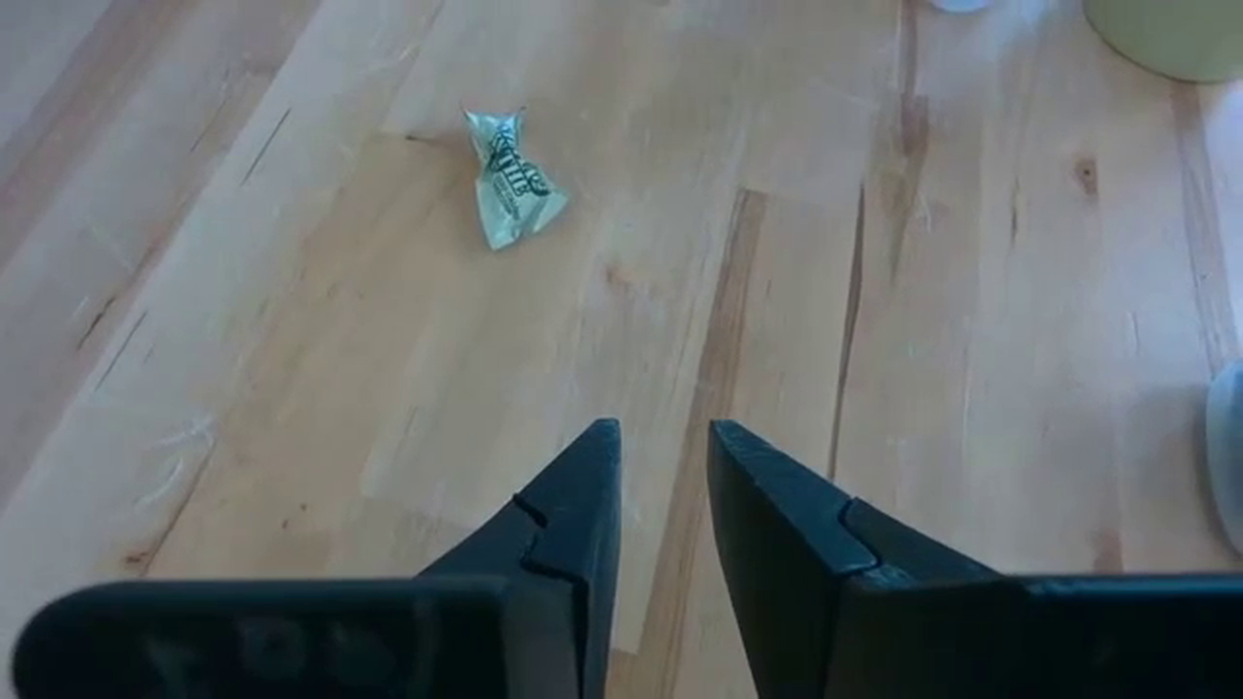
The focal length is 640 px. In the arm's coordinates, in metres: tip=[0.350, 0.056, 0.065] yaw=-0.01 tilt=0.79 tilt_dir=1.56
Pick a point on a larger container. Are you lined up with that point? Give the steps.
Larger container: pixel (1175, 35)
Going straight down, the gripper lands at: (654, 525)
Error right in the image: about 0.205 m
Error up in the image: about 0.182 m
Image right, in the arm's axes = (cos(yaw), sin(yaw)) = (cos(-0.01), sin(-0.01)) = (1.000, -0.010)
Image up, in the arm's axes = (-sin(yaw), cos(yaw)) = (0.010, 1.000)
Move = error right * image right + error up * image up = 0.205 * (1.000, -0.010) + 0.182 * (0.010, 1.000) = (0.207, 0.180) m
Target = tip + move = (0.350, 0.056) + (0.207, 0.180) = (0.557, 0.236) m
Length of the move = sqrt(0.207^2 + 0.180^2) = 0.274 m
Lined up (within 0.02 m)? 0.274 >= 0.02, so no
